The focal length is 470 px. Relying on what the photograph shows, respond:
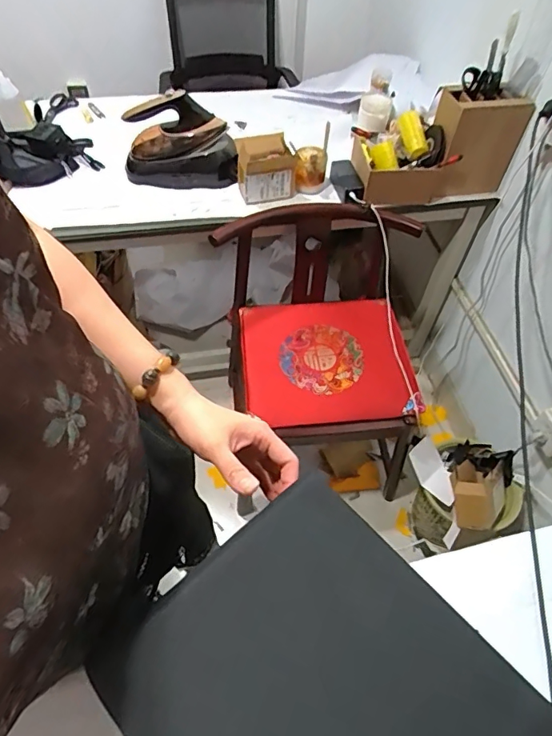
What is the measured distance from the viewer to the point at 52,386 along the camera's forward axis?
24.7 cm

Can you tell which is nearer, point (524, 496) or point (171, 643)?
point (171, 643)

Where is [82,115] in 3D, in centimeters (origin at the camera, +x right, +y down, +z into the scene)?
(-59.6, -77.9, 144.6)

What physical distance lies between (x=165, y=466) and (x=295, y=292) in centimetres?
94.4

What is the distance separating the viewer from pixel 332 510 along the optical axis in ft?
1.188

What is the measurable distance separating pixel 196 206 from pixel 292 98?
0.679 m

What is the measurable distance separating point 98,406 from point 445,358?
1428mm

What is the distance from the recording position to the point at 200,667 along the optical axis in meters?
0.316

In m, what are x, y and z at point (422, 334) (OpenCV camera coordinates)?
(0.534, -0.121, 1.706)

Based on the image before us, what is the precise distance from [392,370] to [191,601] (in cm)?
97.3

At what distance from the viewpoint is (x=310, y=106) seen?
59.09 inches

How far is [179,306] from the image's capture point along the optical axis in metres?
1.902

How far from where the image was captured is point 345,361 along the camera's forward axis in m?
1.258

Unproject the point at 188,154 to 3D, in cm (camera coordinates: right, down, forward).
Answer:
(-23.4, -57.0, 125.3)

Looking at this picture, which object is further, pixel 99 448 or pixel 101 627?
pixel 101 627

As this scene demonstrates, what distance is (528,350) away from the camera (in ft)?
4.175

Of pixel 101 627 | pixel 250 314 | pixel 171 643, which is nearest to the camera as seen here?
pixel 171 643

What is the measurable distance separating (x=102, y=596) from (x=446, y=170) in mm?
1162

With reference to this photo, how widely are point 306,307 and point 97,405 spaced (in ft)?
3.692

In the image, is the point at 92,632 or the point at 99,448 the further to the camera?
the point at 92,632

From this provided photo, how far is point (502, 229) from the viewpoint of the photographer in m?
1.157

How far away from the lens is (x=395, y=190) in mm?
1179

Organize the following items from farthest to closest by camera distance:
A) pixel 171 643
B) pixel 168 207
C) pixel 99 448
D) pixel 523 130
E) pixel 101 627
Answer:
pixel 168 207
pixel 523 130
pixel 101 627
pixel 171 643
pixel 99 448
